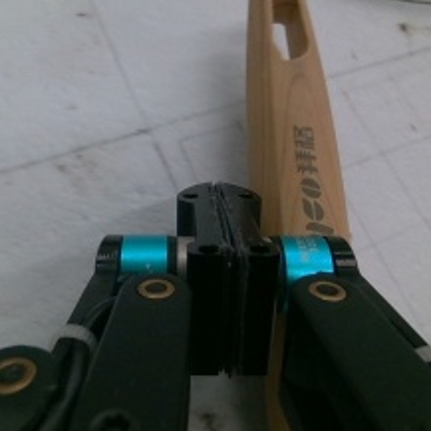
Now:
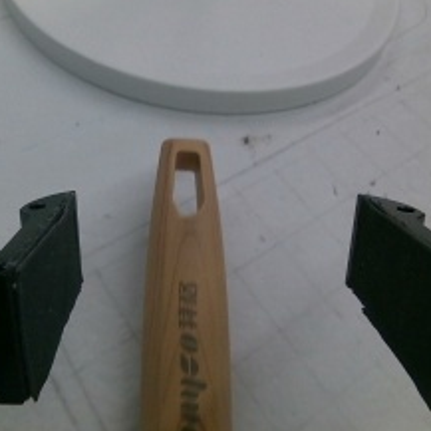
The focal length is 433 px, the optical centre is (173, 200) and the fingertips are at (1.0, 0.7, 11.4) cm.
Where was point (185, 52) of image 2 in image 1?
out of view
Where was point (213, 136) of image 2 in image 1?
[367, 15]
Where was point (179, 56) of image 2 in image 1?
out of view
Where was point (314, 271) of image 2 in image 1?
out of view
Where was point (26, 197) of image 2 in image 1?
[169, 38]
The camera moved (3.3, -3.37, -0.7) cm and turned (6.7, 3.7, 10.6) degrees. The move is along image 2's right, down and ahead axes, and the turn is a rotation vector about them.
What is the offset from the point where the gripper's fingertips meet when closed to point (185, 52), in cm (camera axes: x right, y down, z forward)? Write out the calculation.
In image 1: out of view, so can't triangulate
Estimated depth ≈ 18.6 cm
Right of the camera = (x - centre x) · depth / focal length = (185 - 173) · 18.6 / 433 = 0.5 cm
Down from the camera = (y - centre y) · depth / focal length = (52 - 200) · 18.6 / 433 = -6.4 cm
From the fingertips = (right, down, depth) - fingertips = (0.5, -6.4, 18.6) - (1.0, 0.7, 11.4) = (-0.5, -7.1, 7.2) cm
Between the fingers? no
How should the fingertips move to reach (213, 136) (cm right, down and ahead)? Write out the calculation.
In image 1: (367, 15)
Lens distortion: small
Corrected for the turn = (367, 15) rotated by (-6.7, -3.7, -10.6) degrees = (297, 48)
Parallax in y = 48 - 136 = -88 px
Pixels from centre = 48 - 200 = -152 px
Depth = (focal length · move down - pixels from centre · move ahead) / parallax = (433 · (-3.37) - (-152) · (-0.7)) / (-88) = (-1459.21 - 106.4) / (-88) = -1565.61 / (-88) = 17.8 cm
Right of the camera = (x - centre x) · depth / focal length = (213 - 173) · 17.8 / 433 = 1.6 cm
Down from the camera = (y - centre y) · depth / focal length = (136 - 200) · 17.8 / 433 = -2.6 cm
From the fingertips = (right, down, depth) - fingertips = (1.6, -2.6, 17.8) - (1.0, 0.7, 11.4) = (0.6, -3.3, 6.4) cm
Between the fingers? no
